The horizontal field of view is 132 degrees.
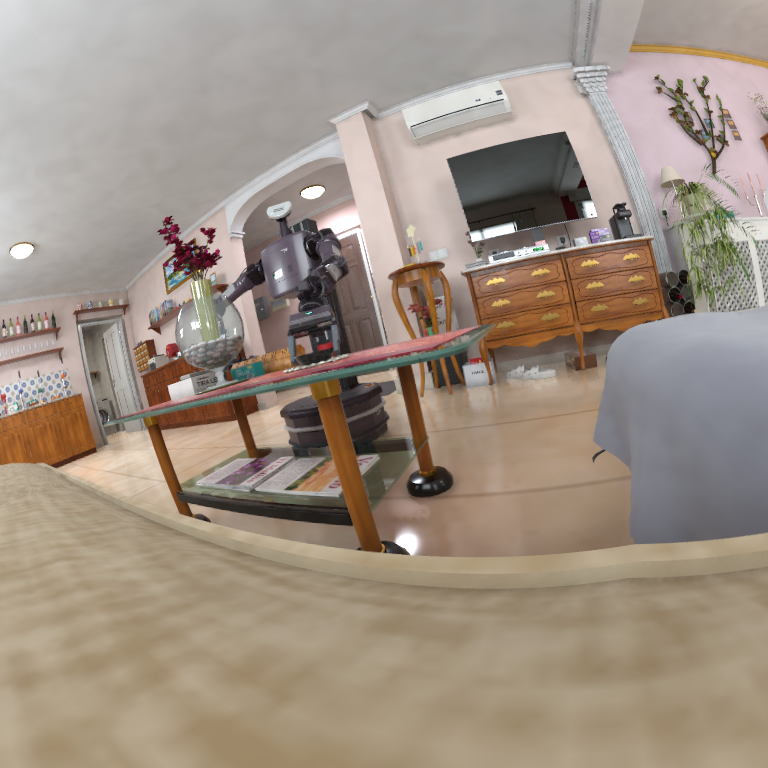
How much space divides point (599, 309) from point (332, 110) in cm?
267.1

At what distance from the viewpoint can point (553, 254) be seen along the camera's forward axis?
5.844 feet

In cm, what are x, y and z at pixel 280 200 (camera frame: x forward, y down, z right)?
(377.8, -239.8, -135.2)

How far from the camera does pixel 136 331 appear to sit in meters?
4.686

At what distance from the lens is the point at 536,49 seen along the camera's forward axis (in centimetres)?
150.8

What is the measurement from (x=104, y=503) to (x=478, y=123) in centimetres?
309.2

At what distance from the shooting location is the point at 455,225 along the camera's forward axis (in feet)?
8.065

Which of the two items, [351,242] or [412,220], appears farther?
[351,242]

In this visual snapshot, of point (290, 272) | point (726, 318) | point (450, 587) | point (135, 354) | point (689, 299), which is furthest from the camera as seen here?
point (135, 354)

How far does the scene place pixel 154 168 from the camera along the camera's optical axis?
6.912 ft

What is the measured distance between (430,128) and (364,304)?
2640 millimetres

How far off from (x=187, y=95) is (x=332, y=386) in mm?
2589

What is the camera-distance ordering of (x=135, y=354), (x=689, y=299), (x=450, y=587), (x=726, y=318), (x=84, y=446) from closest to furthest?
(x=450, y=587)
(x=726, y=318)
(x=689, y=299)
(x=84, y=446)
(x=135, y=354)

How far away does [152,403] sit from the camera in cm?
402.7

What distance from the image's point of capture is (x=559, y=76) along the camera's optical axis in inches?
67.51

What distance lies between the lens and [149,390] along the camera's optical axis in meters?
3.991

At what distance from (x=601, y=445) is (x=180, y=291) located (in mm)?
4929

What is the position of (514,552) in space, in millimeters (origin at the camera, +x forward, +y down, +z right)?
(596, 349, 270)

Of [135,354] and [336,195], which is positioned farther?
[135,354]

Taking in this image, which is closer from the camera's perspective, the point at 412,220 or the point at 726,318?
the point at 726,318

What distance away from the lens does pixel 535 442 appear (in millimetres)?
1107

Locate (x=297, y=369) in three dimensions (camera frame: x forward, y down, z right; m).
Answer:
(0.714, -0.032, -0.189)

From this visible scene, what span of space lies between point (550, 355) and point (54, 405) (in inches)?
228.49
